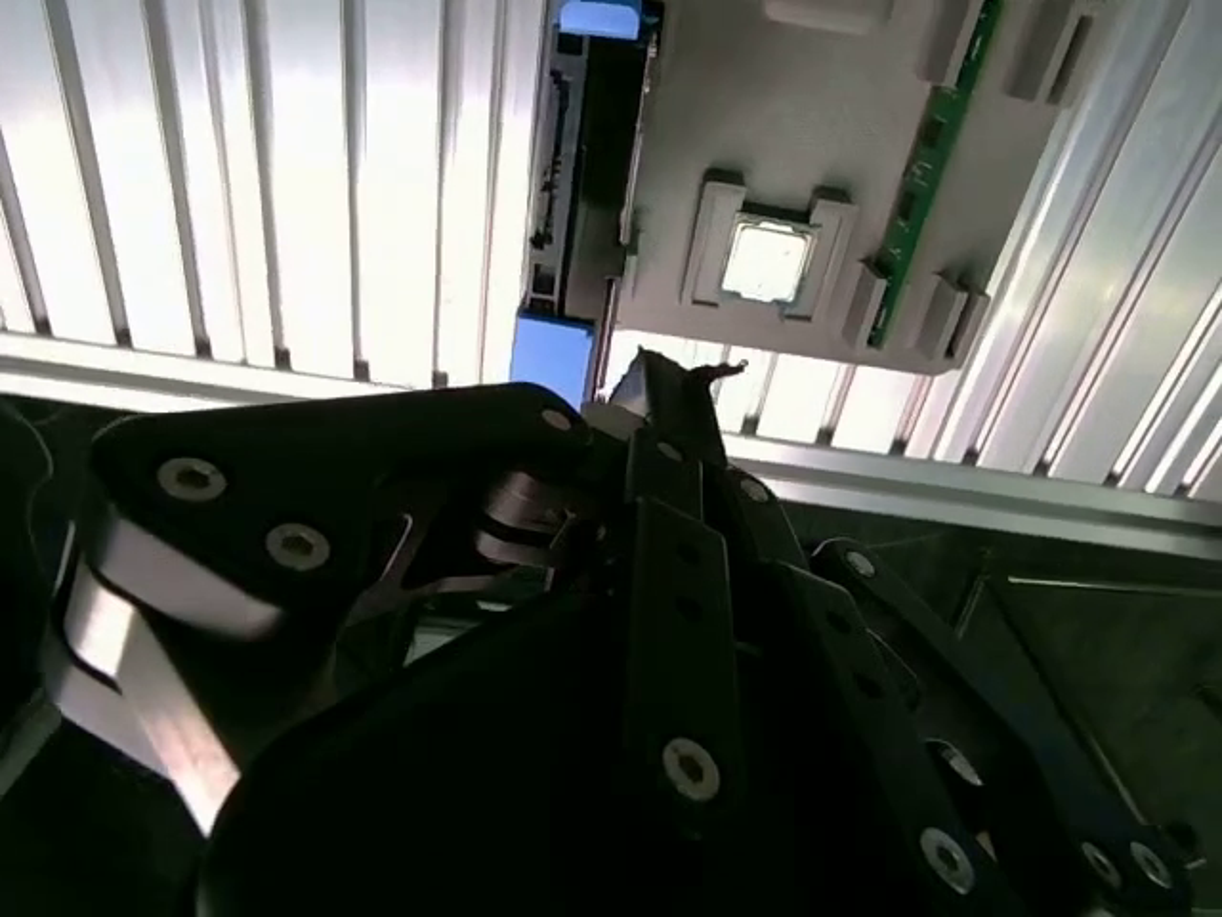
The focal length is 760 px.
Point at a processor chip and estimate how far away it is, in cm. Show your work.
Location: (768, 260)
Edges: (756, 301), (776, 224)
Span in the image = sqrt((776 - 756)**2 + (301 - 224)**2) = 80 px
True span ~ 3.4 cm
Distance = focal length * true span / span in the image = 760 * 3.4 / 80 = 32.3 cm
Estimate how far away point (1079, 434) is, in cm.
38.5
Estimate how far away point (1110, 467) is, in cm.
39.4
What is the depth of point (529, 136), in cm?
31.9
